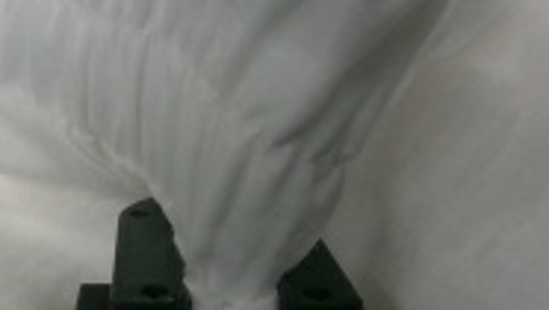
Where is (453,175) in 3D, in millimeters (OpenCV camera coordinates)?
(29, 4, 115)

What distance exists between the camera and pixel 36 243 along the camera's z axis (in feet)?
0.357

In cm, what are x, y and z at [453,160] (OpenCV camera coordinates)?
(2.9, 0.1, 11.6)

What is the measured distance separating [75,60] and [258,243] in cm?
4.4

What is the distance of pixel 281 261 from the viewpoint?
8.3cm

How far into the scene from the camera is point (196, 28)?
87 millimetres

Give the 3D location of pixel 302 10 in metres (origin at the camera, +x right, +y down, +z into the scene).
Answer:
(0.003, -0.017, 0.080)

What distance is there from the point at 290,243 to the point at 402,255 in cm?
3.2

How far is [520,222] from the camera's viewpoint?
0.366 feet

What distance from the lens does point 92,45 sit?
97 mm

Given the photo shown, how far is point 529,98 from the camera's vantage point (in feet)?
0.403

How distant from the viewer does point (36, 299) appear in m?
0.102

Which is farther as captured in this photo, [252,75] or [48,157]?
[48,157]

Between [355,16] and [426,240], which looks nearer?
[355,16]

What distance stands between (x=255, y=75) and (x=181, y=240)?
0.078 ft

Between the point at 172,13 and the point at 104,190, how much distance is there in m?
0.034

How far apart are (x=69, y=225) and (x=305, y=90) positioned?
0.176ft

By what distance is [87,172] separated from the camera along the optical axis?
4.25 inches

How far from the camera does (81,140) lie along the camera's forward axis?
0.346 ft
